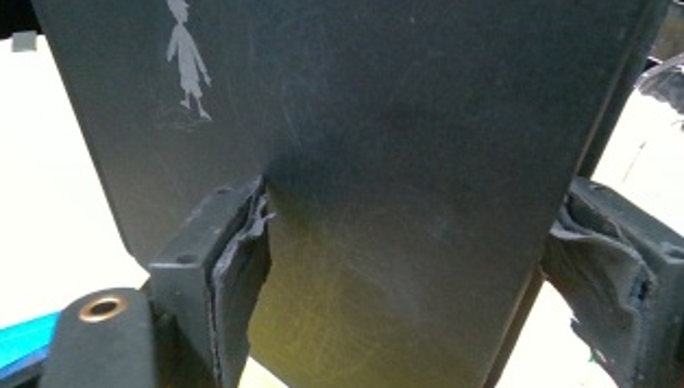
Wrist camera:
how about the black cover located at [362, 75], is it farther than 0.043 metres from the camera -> yes
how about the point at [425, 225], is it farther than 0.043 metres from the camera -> yes
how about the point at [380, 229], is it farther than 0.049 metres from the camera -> yes
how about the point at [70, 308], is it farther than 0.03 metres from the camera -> yes
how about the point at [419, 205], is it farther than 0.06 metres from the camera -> yes
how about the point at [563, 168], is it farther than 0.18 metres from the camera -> no
